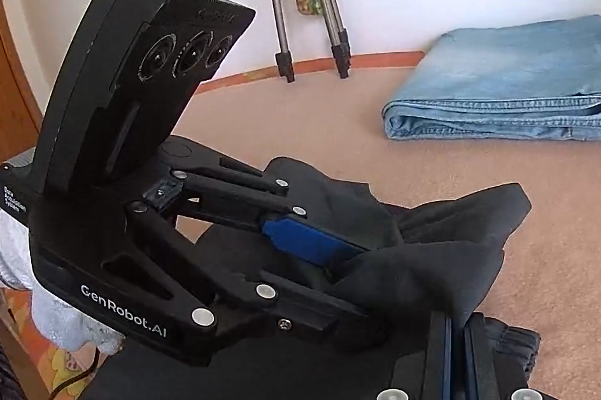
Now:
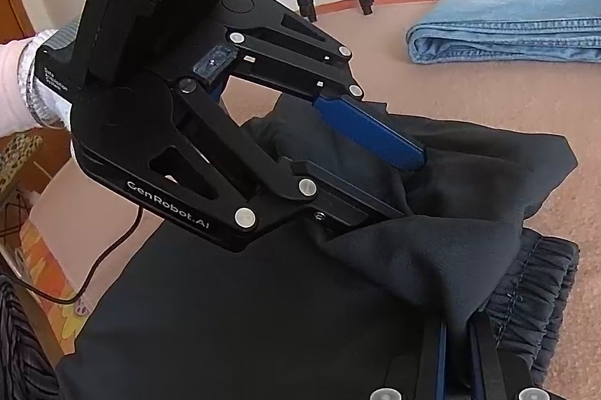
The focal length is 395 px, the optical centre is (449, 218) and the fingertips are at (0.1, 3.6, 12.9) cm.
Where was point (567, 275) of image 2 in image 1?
[530, 360]
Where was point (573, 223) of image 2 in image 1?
[535, 308]
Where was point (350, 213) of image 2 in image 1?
[316, 318]
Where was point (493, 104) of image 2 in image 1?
[464, 186]
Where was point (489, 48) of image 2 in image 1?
[460, 127]
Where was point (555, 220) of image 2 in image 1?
[520, 306]
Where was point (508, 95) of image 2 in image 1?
[477, 176]
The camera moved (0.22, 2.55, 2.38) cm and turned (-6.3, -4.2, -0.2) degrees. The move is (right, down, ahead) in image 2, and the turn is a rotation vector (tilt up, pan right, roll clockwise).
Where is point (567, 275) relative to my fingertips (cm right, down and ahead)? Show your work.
In image 1: (530, 360)
Lens distortion: too large to triangulate
Depth ≈ 14.4 cm
Right of the camera ≈ 4.5 cm
Down from the camera ≈ 2.2 cm
From the fingertips = (right, down, depth) - fingertips = (4.5, 2.2, 14.4) - (0.1, 3.6, 12.9) = (4.4, -1.4, 1.5) cm
If I closed now, would that point be between the fingertips? no
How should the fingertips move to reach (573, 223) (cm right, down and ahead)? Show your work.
In image 1: (535, 308)
Lens distortion: too large to triangulate
Depth ≈ 19.7 cm
Right of the camera ≈ 6.4 cm
Down from the camera ≈ 0.3 cm
From the fingertips = (right, down, depth) - fingertips = (6.4, 0.3, 19.7) - (0.1, 3.6, 12.9) = (6.3, -3.3, 6.8) cm
If I closed now, would that point be between the fingertips? no
